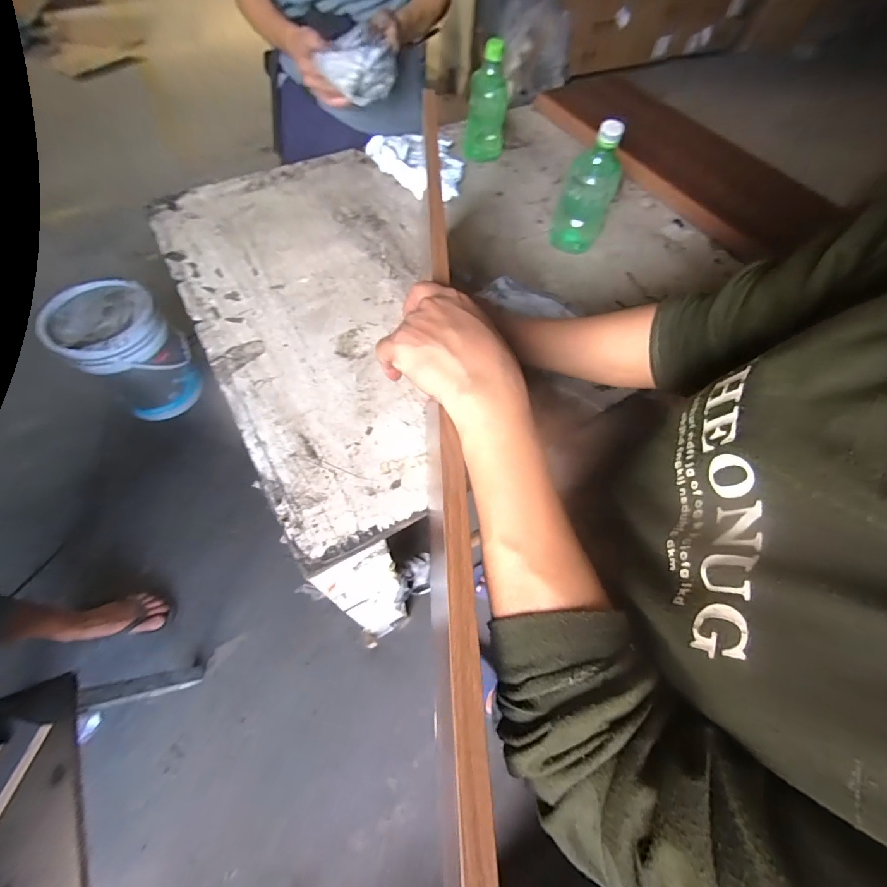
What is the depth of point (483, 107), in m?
0.789
